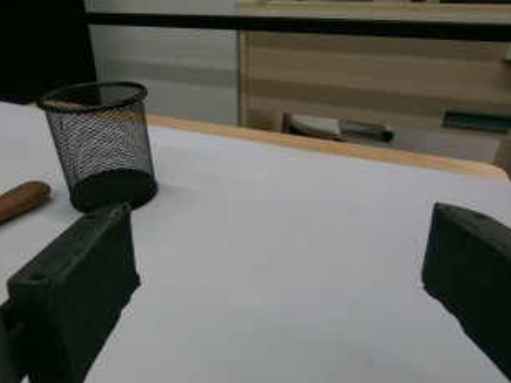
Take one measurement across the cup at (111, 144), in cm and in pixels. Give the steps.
Physical size ≈ 7.5 cm
Opposite edges: (57, 150), (147, 141)
Apparent size = √((147 − 57)² + (150 − 141)²) = 90 px
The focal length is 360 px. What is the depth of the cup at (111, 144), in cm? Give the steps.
Depth = focal length × physical size / apparent size = 360 × 7.5 / 90 = 30.0 cm
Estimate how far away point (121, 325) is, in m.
0.217
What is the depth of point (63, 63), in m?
1.429
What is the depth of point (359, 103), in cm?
141.1
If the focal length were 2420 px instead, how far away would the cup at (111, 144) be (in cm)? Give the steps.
Depth = focal length × physical size / apparent size = 2420 × 7.5 / 90 = 201.7 cm
